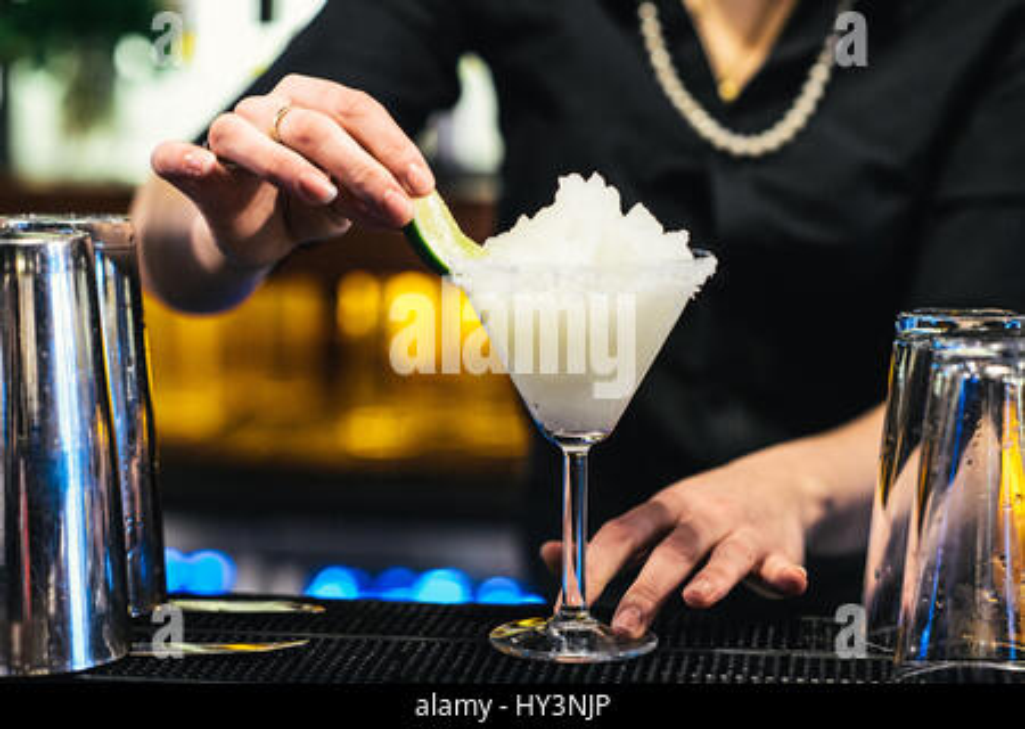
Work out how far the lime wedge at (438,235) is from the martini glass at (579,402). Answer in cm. 9.2 centimetres
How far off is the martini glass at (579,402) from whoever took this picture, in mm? 877 millimetres
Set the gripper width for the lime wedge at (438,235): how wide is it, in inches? 0.9 inches
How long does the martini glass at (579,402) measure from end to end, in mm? 162 millimetres
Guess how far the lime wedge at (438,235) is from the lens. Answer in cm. 88.1 centimetres
